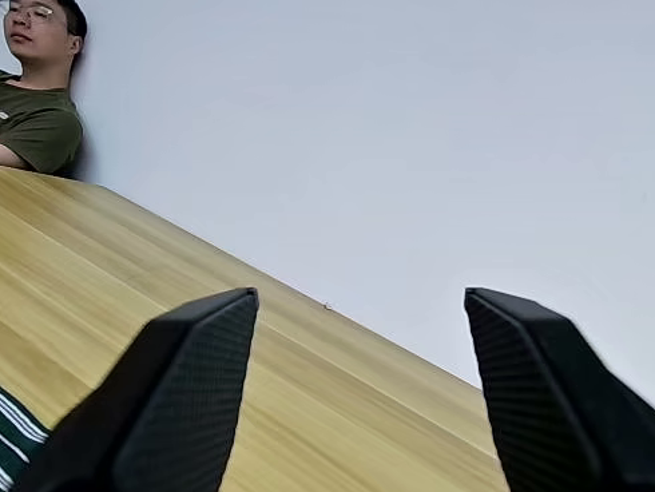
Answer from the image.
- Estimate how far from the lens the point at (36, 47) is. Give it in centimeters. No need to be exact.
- 105 centimeters
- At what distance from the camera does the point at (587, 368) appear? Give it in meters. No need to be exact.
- 0.06 meters
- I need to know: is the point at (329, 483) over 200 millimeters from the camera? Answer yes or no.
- yes
